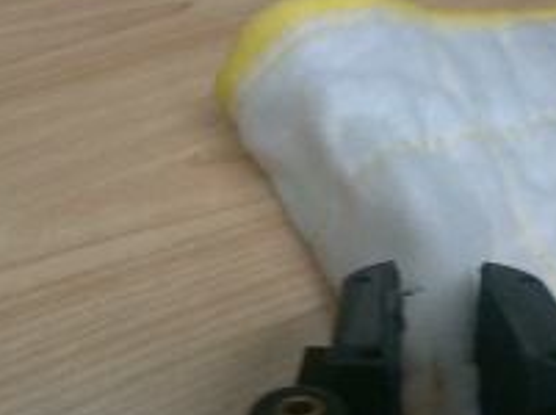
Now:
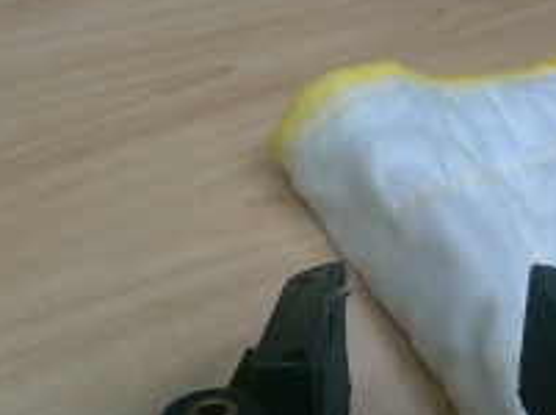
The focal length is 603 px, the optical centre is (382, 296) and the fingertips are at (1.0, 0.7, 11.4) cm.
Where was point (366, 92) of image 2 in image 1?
[329, 24]
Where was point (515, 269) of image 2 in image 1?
[496, 251]
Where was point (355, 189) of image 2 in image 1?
[304, 144]
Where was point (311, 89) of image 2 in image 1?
[260, 20]
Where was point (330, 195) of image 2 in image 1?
[278, 151]
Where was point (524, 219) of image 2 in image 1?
[520, 188]
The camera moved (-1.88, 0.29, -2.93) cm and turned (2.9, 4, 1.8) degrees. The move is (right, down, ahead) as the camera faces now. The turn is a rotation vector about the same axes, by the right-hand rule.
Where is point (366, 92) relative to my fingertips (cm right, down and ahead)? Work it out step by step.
Match in image 1: (329, 24)
Lens distortion: small
Corrected for the turn = (329, 24) rotated by (-2.9, -4, -1.8) degrees = (280, 60)
Parallax in x = 280 - 366 = -86 px
Pixels from centre = 280 - 382 = -102 px
Depth = (focal length × move right - pixels from centre × move ahead) / parallax = (603 × (-1.88) - (-102) × (-2.93)) / (-86) = (-1133.64 - 298.86) / (-86) = -1432.5 / (-86) = 16.7 cm
Right of the camera = (x - centre x) × depth / focal length = (366 - 382) × 16.7 / 603 = -0.4 cm
Down from the camera = (y - centre y) × depth / focal length = (92 - 296) × 16.7 / 603 = -5.6 cm
From the fingertips = (right, down, depth) - fingertips = (-0.4, -5.6, 16.7) - (1.0, 0.7, 11.4) = (-1.4, -6.3, 5.3) cm
Between the fingers? no
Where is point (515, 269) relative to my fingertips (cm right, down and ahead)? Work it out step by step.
Match in image 1: (496, 251)
Lens distortion: small
Corrected for the turn = (496, 251) rotated by (-2.9, -4, -1.8) degrees = (452, 279)
Parallax in x = 452 - 515 = -63 px
Pixels from centre = 452 - 382 = 70 px
Depth = (focal length × move right - pixels from centre × move ahead) / parallax = (603 × (-1.88) - 70 × (-2.93)) / (-63) = (-1133.64 - (-205.1)) / (-63) = -928.54 / (-63) = 14.7 cm
Right of the camera = (x - centre x) × depth / focal length = (515 - 382) × 14.7 / 603 = 3.2 cm
Down from the camera = (y - centre y) × depth / focal length = (269 - 296) × 14.7 / 603 = -0.7 cm
From the fingertips = (right, down, depth) - fingertips = (3.2, -0.7, 14.7) - (1.0, 0.7, 11.4) = (2.2, -1.4, 3.3) cm
Between the fingers? no
